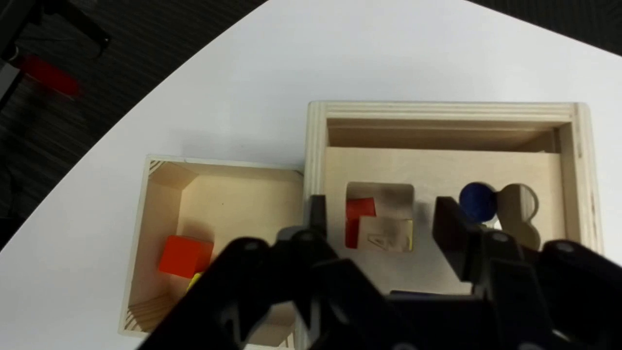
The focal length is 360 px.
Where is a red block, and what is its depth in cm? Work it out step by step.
Position in the image: (186, 255)
Opposite edges: (181, 276), (190, 237)
Span in pixels = √((190 - 181)² + (276 - 237)²) = 40 px
Real span ≈ 3.2 cm
Distance = focal length × real span / span in pixels = 360 × 3.2 / 40 = 28.8 cm
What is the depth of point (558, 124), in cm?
18.5
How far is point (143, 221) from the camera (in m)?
0.27
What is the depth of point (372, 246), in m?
0.19
